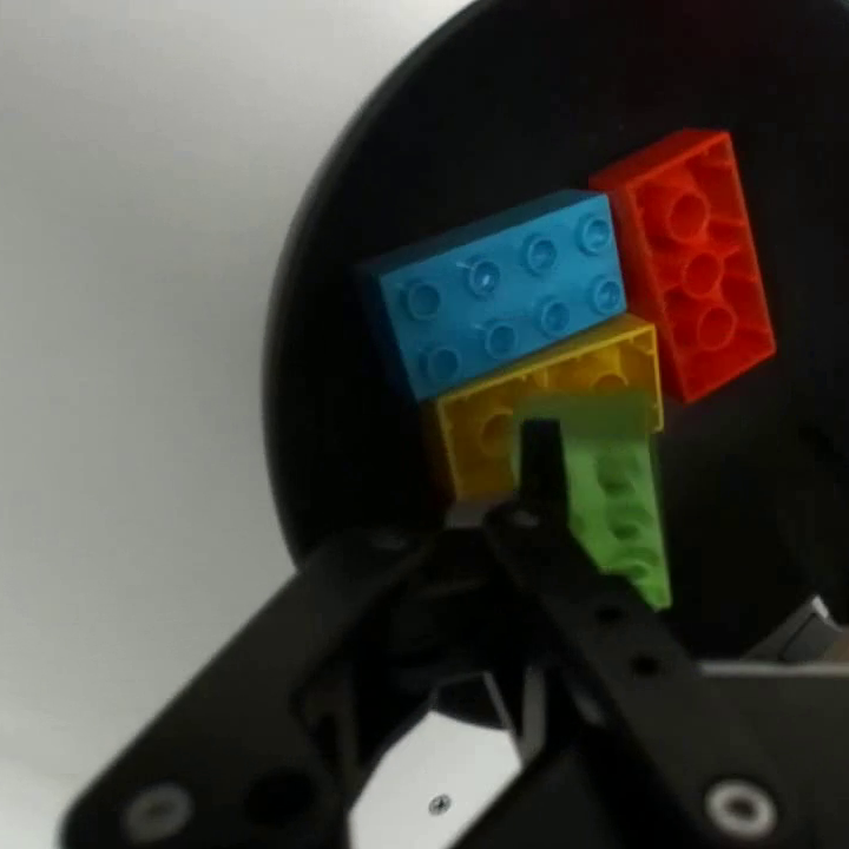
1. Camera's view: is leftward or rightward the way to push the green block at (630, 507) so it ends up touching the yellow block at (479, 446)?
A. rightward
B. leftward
B
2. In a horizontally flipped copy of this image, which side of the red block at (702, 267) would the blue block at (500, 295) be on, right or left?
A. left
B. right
B
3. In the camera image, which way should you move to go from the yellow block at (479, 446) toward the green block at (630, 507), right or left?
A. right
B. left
A
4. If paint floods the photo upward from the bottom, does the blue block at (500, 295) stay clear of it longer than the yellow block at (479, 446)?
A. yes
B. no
A
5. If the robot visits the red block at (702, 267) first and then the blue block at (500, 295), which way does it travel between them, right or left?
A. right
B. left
B
